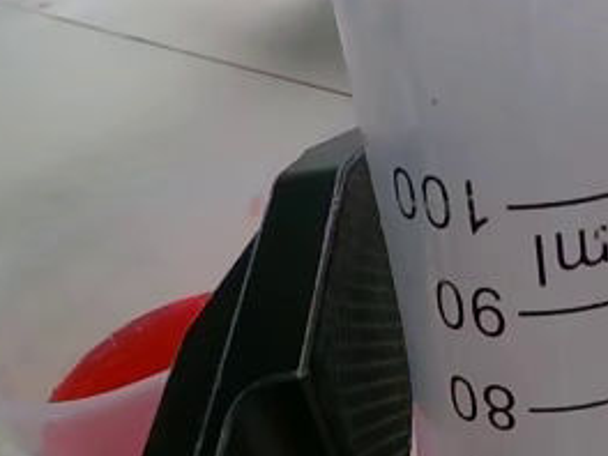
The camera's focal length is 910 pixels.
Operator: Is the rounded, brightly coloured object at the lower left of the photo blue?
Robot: No, it is red.
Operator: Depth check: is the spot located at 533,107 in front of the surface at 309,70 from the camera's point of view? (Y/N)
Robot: Y
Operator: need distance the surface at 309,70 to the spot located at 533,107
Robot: ~0.375 meters
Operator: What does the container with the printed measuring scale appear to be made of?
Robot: Translucent plastic
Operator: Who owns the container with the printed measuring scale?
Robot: The photo cannot show its owner.
